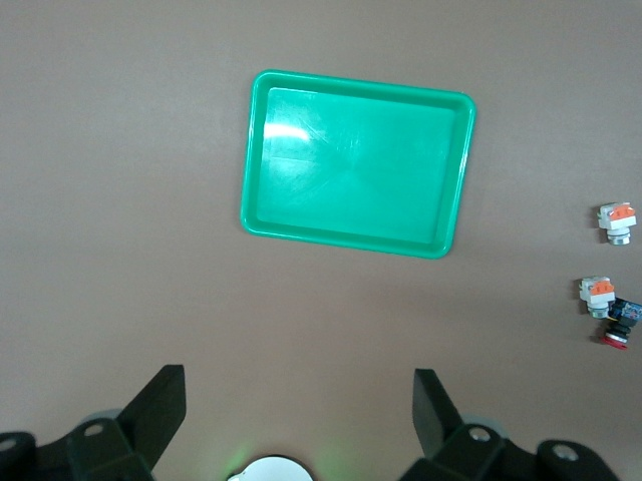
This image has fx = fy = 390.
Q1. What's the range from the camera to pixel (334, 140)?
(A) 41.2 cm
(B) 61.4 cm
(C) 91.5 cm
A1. (B) 61.4 cm

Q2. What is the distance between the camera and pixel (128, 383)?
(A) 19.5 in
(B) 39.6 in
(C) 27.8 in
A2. (C) 27.8 in

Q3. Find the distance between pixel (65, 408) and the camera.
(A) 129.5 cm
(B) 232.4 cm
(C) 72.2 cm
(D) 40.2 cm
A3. (C) 72.2 cm

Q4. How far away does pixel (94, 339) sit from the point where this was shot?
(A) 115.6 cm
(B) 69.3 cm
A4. (B) 69.3 cm

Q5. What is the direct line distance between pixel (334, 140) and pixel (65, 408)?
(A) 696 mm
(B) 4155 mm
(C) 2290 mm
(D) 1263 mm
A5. (A) 696 mm

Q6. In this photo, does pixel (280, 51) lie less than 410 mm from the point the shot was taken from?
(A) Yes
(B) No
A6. (B) No

